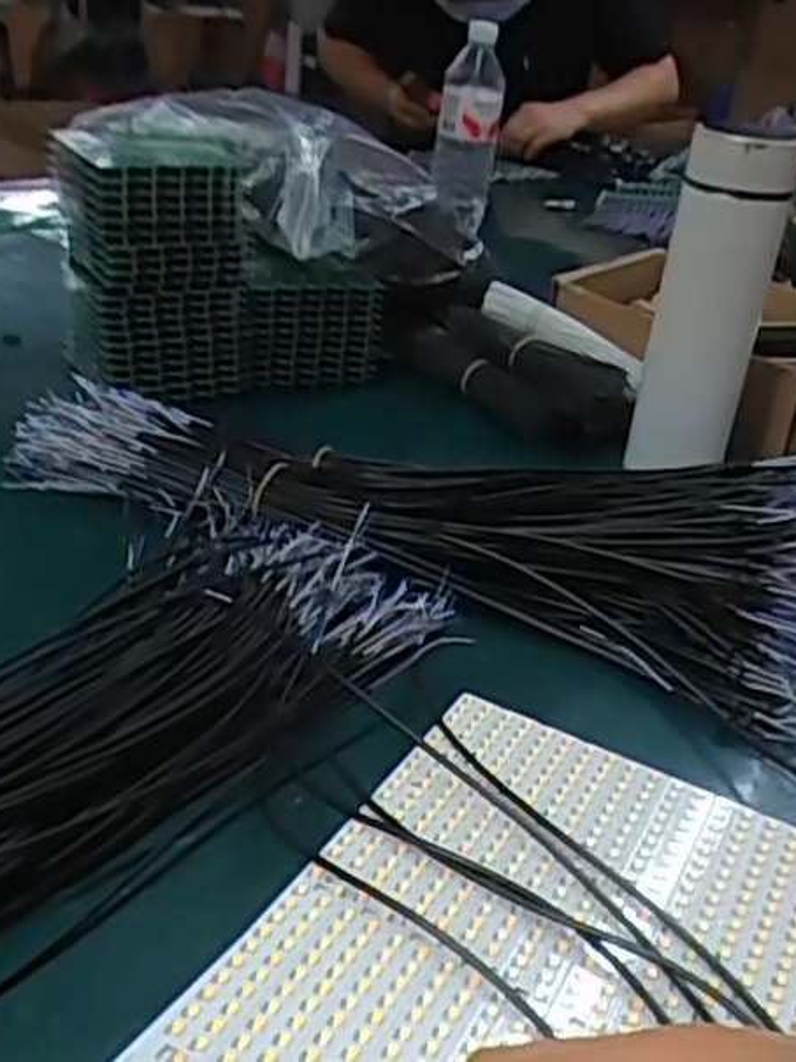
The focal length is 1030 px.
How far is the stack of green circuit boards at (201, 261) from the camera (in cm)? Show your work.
Edge pixels: (75, 278), (375, 278)
Real size ≈ 21.1 cm
Size in the image = 375 - 75 = 300 px
Depth = focal length × real size / size in the image = 1030 × 21.1 / 300 = 72.4 cm
